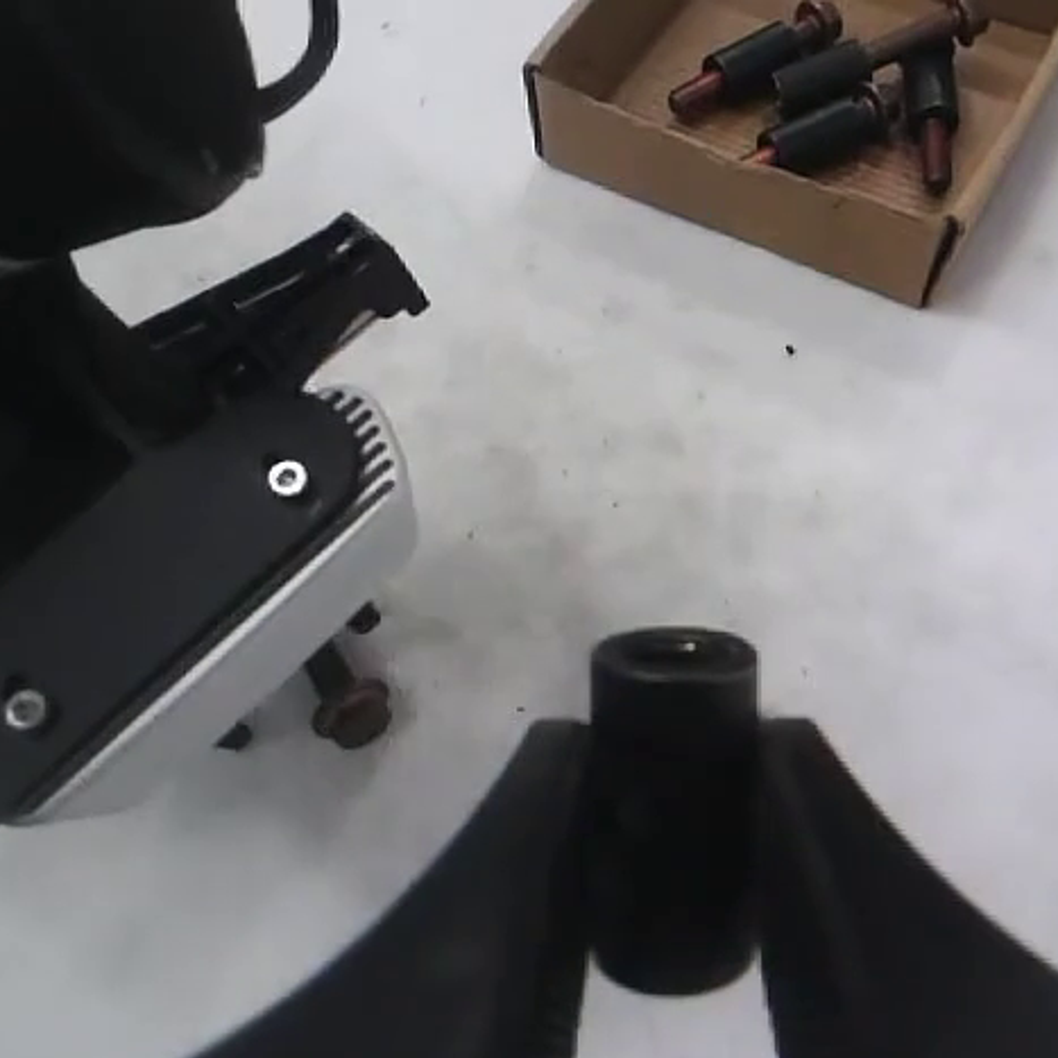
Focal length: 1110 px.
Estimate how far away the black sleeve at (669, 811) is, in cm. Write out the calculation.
Actual size ≈ 3.6 cm
Edges: (661, 995), (678, 626)
Size in the image = √((678 − 661)² + (995 − 626)²) = 369 px
Distance from the camera = focal length × actual size / size in the image = 1110 × 3.6 / 369 = 10.8 cm
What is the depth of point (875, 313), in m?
0.368
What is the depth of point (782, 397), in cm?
35.1
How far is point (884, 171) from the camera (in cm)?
39.6
